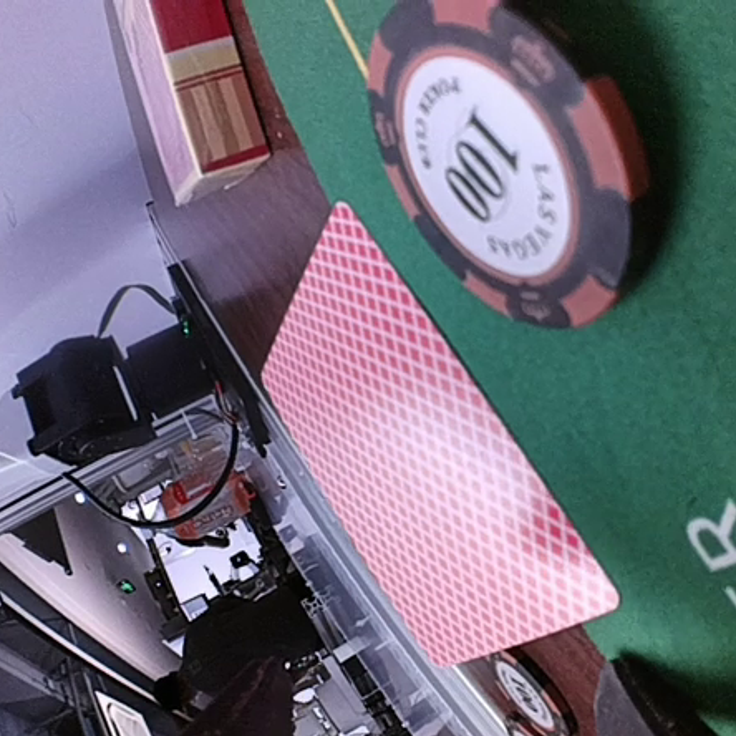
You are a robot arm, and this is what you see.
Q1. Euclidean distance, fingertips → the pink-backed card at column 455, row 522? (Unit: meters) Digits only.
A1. 0.03

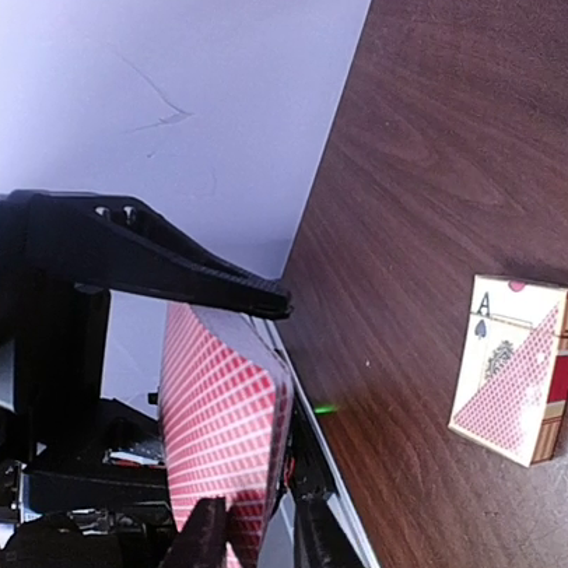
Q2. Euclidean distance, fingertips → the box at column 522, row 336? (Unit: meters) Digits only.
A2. 0.18

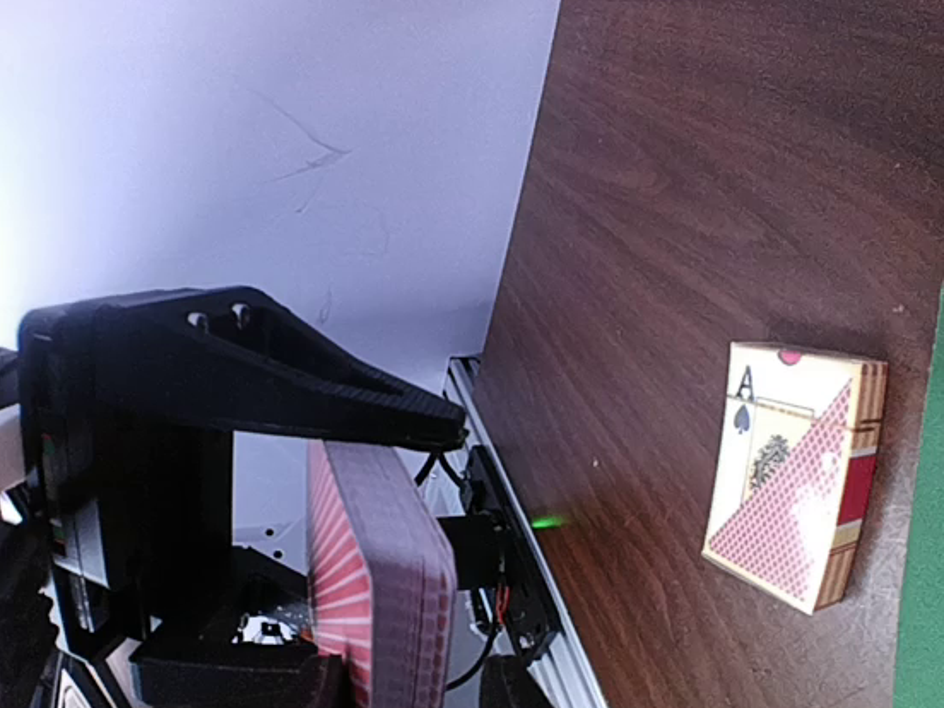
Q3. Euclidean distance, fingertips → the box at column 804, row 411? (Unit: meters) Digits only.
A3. 0.16

